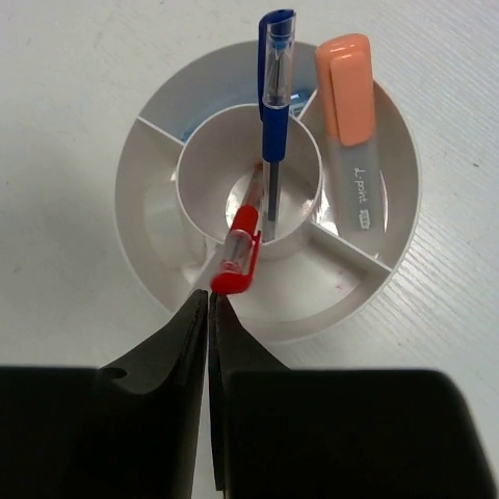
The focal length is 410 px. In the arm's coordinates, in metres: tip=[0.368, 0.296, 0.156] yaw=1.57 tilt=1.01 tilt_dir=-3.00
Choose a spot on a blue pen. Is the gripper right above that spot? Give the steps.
Blue pen: at (274, 26)
Spot straight below the gripper: (259, 301)
Gap right in the image ≈ 0.027 m
Gap up in the image ≈ 0.087 m
Image right, in the arm's axes = (cos(yaw), sin(yaw)) = (cos(1.57), sin(1.57)) = (0.001, 1.000)
Image up, in the arm's axes = (-sin(yaw), cos(yaw)) = (-1.000, 0.001)
Move = gap right × image right + gap up × image up = 0.027 × (0.001, 1.000) + 0.087 × (-1.000, 0.001) = (-0.087, 0.027) m
New position = tip + move = (0.368, 0.296) + (-0.087, 0.027) = (0.281, 0.323) m
Length of the move = √((-0.087)² + 0.027²) = 0.091 m
Lined up (within 0.02 m)? 0.091 ≥ 0.02, so no
